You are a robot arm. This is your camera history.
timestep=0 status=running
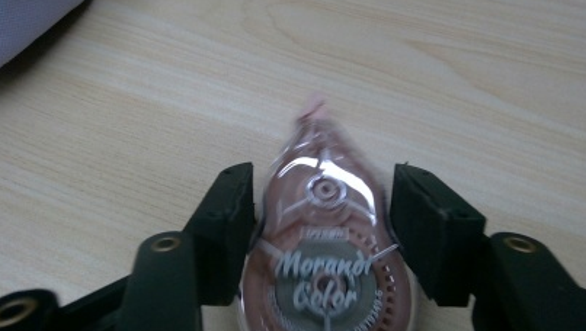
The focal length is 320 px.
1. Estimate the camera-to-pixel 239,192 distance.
Close to 3.1 inches.
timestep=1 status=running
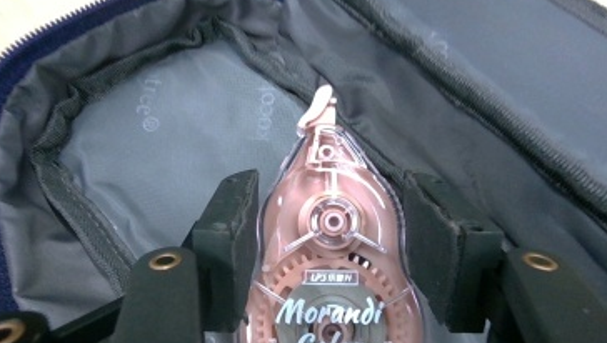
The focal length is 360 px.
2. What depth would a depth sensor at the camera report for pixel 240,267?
It's 2.9 inches away.
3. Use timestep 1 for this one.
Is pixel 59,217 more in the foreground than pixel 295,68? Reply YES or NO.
YES
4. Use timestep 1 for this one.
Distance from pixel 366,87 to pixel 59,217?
Roughly 4.6 inches.
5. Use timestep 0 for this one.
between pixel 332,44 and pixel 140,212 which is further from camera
Pixel 332,44, by depth.
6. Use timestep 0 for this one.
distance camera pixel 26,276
Maybe 4.3 inches.
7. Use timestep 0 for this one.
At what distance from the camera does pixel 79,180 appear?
It's about 4.9 inches away.
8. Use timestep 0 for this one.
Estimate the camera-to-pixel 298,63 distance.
I'd estimate 5.8 inches.
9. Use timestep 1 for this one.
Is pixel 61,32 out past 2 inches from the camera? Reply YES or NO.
YES
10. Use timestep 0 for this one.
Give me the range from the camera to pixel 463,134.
Close to 5.0 inches.
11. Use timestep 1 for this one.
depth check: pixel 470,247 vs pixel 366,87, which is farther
Pixel 366,87 sits farther back.
